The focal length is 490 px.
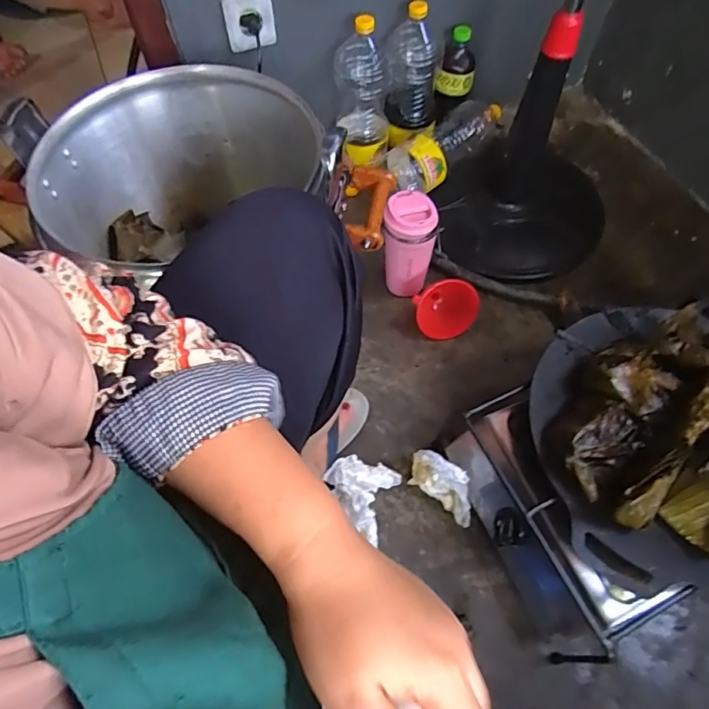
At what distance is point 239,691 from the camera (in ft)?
0.65

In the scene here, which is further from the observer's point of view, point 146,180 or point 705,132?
point 705,132

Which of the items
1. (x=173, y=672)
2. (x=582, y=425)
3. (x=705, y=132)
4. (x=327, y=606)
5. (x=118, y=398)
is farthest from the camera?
(x=705, y=132)

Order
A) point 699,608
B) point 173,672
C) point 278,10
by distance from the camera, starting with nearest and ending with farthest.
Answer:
point 173,672
point 699,608
point 278,10

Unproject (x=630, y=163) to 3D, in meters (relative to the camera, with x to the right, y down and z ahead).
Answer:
(0.606, -0.420, 1.073)

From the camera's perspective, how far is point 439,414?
0.79m

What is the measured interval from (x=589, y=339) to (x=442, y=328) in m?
0.25

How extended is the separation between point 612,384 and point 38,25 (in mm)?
1617

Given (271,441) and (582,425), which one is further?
(582,425)

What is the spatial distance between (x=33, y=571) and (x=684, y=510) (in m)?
0.62

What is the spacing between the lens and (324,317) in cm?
41.0

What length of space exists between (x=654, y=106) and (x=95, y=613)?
1308 mm

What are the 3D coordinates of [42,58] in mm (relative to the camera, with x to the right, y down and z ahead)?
(-771, -731, 1208)

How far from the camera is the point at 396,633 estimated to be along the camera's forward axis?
22.5 cm

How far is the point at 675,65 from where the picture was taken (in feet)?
3.23

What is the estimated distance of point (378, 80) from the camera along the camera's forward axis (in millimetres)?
880

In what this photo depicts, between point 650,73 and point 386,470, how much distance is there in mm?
1003

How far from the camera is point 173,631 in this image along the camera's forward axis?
0.19 meters

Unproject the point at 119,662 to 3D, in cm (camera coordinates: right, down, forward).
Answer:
(-8.1, 10.6, 16.8)

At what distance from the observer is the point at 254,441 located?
0.28 metres

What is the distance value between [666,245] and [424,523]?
733mm

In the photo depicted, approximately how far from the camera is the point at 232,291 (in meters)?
0.37
